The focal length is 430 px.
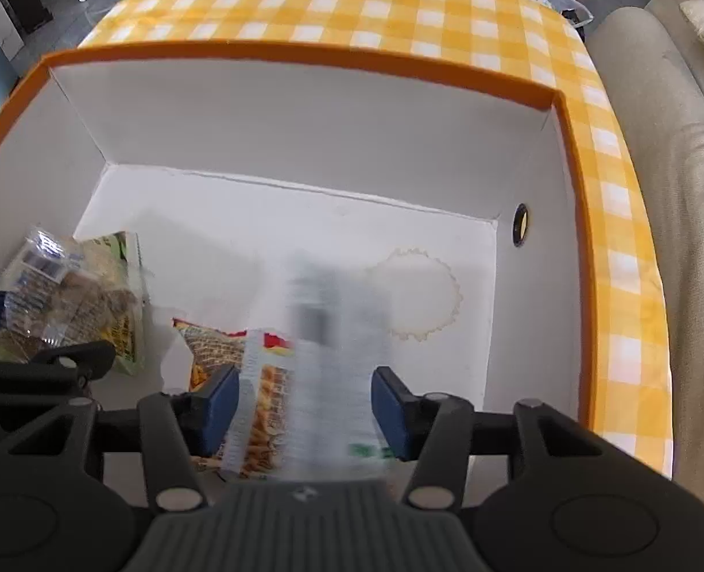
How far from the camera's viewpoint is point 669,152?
1.308ft

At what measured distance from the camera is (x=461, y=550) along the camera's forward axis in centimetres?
4.7

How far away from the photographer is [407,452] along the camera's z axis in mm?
99

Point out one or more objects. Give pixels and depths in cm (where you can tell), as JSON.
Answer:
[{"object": "blurred clear-and-white wrapper", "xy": [329, 346]}, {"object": "beige sofa", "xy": [685, 231]}, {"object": "orange-rimmed white box", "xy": [313, 53], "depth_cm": 17.6}]

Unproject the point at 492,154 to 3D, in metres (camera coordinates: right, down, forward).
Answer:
(0.074, -0.068, 0.209)

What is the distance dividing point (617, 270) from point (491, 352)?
119mm

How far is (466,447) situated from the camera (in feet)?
0.248

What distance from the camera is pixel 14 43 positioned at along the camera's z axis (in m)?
1.023

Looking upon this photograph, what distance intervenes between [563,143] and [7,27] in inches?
69.25

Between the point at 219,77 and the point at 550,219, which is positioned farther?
the point at 219,77

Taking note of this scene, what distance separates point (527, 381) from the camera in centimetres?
16.9

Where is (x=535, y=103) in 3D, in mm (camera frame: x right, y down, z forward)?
(87, -83, 174)

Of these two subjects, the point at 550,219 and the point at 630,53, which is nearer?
the point at 550,219

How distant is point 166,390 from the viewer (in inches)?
8.61

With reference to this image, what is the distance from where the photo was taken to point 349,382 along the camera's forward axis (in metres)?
0.223

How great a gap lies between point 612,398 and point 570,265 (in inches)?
5.24

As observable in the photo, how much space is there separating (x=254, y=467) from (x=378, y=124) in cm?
17.4

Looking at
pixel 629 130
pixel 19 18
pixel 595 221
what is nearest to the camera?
pixel 595 221
